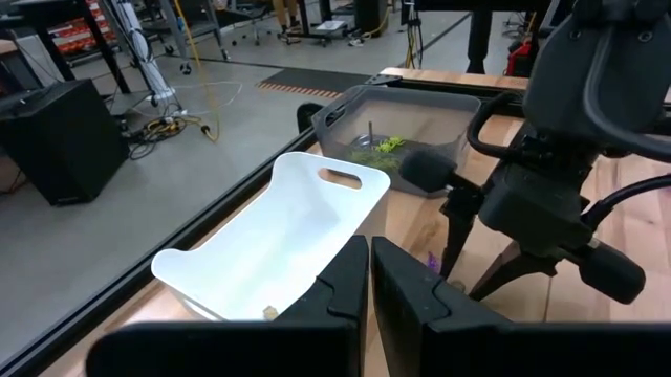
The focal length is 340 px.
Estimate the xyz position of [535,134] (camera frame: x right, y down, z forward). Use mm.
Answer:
(131, -38, 225)

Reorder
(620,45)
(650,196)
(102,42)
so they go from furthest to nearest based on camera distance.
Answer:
(102,42)
(650,196)
(620,45)

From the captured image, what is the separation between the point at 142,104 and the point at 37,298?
2.199 m

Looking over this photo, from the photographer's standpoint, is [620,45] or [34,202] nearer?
[620,45]

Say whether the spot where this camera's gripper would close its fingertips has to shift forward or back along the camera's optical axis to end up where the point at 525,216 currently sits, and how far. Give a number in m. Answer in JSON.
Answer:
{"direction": "forward", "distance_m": 0.096}

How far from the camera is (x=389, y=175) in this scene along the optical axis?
432mm

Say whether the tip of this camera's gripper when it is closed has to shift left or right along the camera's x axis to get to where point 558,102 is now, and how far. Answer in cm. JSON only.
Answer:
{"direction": "right", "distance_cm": 10.7}

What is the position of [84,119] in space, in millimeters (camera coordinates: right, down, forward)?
(-1550, -438, 2050)

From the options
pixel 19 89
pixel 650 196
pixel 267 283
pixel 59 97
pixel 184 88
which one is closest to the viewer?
pixel 267 283

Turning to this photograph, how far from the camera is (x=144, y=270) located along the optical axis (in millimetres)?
355

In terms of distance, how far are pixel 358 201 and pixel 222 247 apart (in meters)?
0.146

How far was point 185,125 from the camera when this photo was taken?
2.772 meters

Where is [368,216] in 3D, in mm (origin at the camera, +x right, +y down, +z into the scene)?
(26, 21, 291)

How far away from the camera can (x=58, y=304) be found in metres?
1.431

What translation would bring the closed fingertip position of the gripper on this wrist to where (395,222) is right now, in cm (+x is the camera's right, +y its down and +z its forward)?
(5.6, 1.7, 28.4)

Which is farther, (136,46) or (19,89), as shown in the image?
(136,46)

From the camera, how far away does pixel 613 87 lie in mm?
167

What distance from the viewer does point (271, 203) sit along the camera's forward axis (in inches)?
14.86

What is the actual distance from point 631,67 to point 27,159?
98.50 inches

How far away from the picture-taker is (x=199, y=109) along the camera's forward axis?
3002 mm

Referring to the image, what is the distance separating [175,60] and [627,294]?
16.081ft

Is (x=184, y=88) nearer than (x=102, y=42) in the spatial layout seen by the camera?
No

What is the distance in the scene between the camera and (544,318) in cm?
28.1

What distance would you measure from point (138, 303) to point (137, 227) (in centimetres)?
168.3

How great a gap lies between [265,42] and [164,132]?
252.2cm

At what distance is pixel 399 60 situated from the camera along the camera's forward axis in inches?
134.26

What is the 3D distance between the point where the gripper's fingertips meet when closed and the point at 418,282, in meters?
0.037
